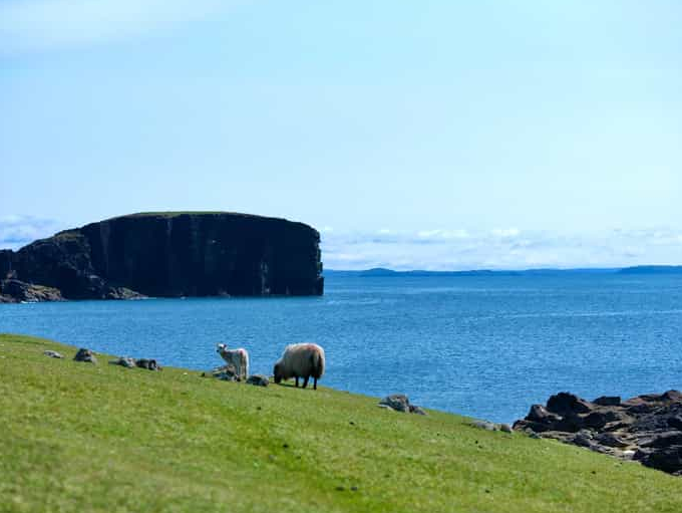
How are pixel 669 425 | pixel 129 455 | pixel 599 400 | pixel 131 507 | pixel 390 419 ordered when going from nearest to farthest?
pixel 131 507 < pixel 129 455 < pixel 390 419 < pixel 669 425 < pixel 599 400

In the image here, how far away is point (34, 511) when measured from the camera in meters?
18.3

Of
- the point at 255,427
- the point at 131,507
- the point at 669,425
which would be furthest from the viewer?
the point at 669,425

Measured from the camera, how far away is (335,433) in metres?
30.5

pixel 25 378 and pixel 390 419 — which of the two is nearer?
pixel 25 378

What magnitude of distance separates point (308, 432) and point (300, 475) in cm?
477

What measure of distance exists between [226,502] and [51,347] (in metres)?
35.9

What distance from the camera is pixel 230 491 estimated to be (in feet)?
69.9

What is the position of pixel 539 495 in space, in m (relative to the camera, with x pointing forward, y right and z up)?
(27.99, 6.69, -8.06)

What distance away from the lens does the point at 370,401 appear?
47173 mm

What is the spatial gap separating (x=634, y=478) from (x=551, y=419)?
28762mm

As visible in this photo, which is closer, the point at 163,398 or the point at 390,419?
the point at 163,398

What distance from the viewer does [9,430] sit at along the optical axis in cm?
2307

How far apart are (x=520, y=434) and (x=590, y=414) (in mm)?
23237

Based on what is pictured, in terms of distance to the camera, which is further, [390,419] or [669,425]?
[669,425]

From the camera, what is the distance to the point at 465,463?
3003cm

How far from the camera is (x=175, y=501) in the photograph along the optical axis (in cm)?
1965

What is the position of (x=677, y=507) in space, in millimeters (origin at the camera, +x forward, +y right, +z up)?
(29664, 12024, -8964)

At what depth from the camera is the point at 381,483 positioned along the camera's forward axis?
25325 millimetres

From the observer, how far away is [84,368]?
1437 inches

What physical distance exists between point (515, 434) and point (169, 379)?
16.8m

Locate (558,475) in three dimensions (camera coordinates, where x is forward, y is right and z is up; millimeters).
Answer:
(31451, 8235, -8296)

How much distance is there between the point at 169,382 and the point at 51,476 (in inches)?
618
